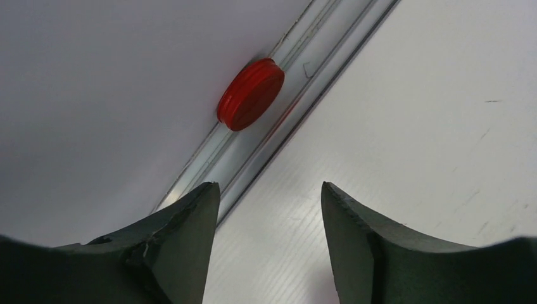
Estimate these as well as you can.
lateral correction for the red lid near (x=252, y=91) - Left
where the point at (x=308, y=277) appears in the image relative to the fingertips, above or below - Below
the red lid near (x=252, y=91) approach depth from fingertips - 7.6 cm
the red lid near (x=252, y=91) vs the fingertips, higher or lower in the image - Higher
